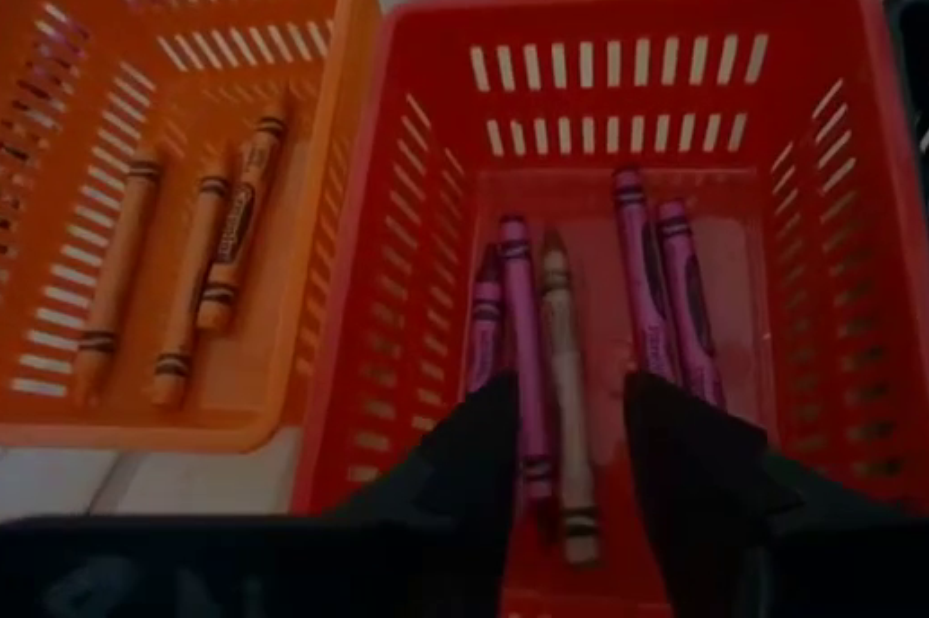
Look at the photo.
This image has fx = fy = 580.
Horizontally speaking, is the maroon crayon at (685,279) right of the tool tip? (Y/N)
Y
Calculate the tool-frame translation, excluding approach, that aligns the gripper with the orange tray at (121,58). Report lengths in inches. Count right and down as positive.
(-5.9, -2.6)
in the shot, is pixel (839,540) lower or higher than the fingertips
lower
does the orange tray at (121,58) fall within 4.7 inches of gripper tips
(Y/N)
N
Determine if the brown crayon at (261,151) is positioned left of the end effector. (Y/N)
Y
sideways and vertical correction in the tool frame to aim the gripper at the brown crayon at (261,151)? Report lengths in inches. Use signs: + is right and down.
(-3.9, -1.4)
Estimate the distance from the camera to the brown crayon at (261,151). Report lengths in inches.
7.5
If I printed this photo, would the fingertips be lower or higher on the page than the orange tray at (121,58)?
lower
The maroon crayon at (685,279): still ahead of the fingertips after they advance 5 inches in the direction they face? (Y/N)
N
